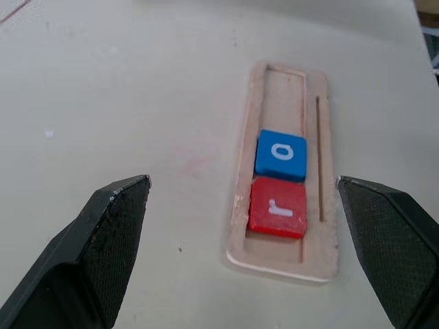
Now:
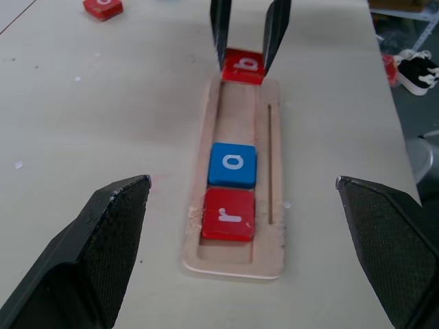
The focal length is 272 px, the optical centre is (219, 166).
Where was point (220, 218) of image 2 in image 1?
[270, 210]
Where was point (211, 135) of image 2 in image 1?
[257, 121]
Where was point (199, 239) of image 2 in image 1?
[246, 231]
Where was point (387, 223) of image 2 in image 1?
on the gripper
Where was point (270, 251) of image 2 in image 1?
[322, 251]
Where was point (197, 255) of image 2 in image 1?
[244, 248]
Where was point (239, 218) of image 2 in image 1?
[290, 213]
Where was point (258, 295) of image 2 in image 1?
[307, 297]
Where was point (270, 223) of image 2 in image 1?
[321, 221]
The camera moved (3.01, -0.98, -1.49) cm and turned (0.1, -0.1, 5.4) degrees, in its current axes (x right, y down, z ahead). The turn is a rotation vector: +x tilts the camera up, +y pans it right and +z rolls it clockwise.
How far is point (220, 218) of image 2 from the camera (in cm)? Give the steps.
In image 1: (270, 210)
Lens distortion: small
Without the rotation = (270, 210) rotated by (-0.1, 0.1, -5.4) degrees = (274, 205)
Disparity in x = 274 - 220 = 54 px
Pixels from centre = 274 - 219 = 55 px
Depth = (focal length * move right - pixels from centre * move ahead) / disparity = (272 * 3.01 - 55 * (-1.49)) / 54 = (818.72 - (-81.95)) / 54 = 900.67 / 54 = 16.7 cm
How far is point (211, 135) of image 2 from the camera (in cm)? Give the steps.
In image 1: (257, 121)
Lens distortion: small
Without the rotation = (257, 121) rotated by (-0.1, 0.1, -5.4) degrees = (253, 118)
Disparity in x = 253 - 211 = 42 px
Pixels from centre = 253 - 219 = 34 px
Depth = (focal length * move right - pixels from centre * move ahead) / disparity = (272 * 3.01 - 34 * (-1.49)) / 42 = (818.72 - (-50.66)) / 42 = 869.38 / 42 = 20.7 cm
